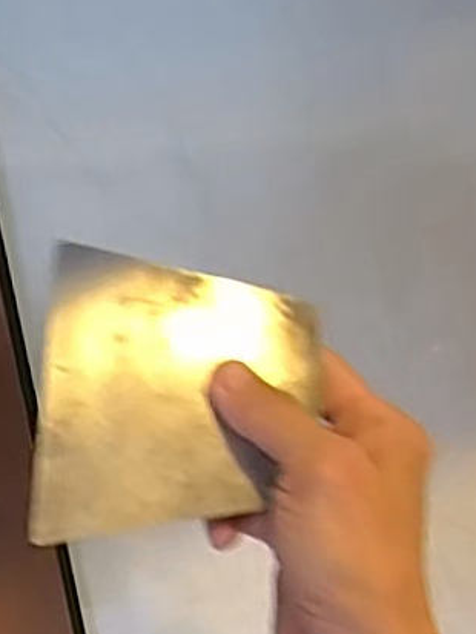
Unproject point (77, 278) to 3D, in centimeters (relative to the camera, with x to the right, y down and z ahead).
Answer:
(-5.9, -1.4, 33.8)

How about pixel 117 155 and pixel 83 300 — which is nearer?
pixel 83 300

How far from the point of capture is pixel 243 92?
56.1cm

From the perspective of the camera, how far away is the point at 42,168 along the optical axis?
521mm

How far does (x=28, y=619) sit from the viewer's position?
51.3 cm

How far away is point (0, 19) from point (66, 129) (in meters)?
0.064

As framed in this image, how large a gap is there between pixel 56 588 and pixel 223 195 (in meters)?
0.256

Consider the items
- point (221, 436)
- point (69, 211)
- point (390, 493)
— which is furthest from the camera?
point (69, 211)

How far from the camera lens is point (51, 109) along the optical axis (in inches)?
20.66

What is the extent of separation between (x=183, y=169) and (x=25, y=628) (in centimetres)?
28.6

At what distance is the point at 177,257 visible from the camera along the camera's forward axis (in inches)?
21.76

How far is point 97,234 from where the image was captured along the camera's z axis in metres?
0.533

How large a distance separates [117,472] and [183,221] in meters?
0.264

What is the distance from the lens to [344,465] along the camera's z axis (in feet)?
0.922

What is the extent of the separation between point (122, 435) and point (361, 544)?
3.77 inches

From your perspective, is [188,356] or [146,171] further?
[146,171]

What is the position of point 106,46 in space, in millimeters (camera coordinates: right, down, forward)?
(-73, -150, 534)

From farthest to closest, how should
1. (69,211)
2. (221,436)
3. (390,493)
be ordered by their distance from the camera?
(69,211), (221,436), (390,493)

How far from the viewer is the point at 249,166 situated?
1.865ft

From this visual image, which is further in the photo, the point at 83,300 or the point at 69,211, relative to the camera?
the point at 69,211

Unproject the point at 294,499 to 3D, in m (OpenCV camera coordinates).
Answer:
(0.018, 0.059, 0.287)

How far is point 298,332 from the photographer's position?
0.343 m

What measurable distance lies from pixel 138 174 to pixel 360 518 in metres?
0.319
